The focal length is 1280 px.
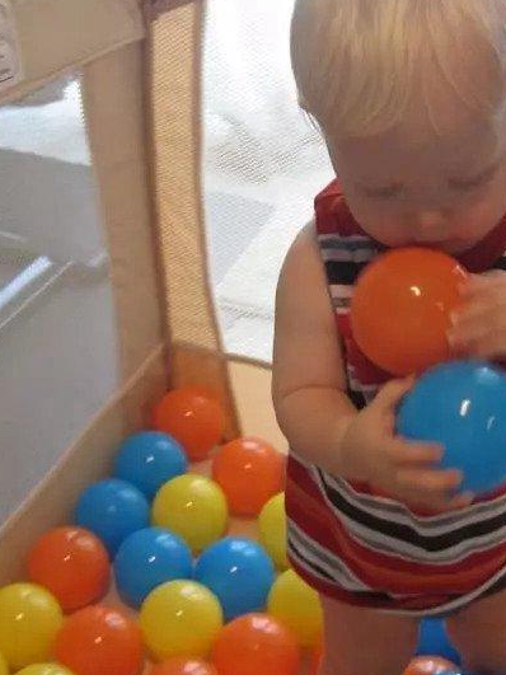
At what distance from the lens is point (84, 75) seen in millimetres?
1073

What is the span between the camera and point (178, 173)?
1191 mm

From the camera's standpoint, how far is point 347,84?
0.61 m

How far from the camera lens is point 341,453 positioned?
0.73 m

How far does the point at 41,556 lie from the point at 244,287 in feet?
1.04

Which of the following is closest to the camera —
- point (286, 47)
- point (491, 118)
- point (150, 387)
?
point (491, 118)

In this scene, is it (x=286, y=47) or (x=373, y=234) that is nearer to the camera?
(x=373, y=234)

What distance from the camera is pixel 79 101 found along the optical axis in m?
1.08

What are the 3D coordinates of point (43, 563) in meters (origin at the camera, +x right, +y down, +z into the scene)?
(-0.19, 0.20, 1.15)

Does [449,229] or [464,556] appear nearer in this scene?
[449,229]

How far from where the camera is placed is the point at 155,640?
43.1 inches

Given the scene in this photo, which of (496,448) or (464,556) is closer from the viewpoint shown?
(496,448)

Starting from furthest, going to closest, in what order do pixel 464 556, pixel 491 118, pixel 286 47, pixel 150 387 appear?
1. pixel 150 387
2. pixel 286 47
3. pixel 464 556
4. pixel 491 118

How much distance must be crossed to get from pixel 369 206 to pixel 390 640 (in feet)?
1.20

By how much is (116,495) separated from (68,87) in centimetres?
39

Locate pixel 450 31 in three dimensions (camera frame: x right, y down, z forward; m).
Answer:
(0.09, -0.15, 0.61)

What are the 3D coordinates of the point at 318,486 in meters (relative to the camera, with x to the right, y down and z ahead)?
(0.04, 0.10, 0.84)

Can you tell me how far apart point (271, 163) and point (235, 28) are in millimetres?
122

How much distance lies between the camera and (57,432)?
3.90 ft

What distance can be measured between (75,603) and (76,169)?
39cm

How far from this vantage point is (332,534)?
848 millimetres

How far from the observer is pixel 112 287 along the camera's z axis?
121cm

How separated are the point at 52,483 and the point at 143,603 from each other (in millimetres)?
143
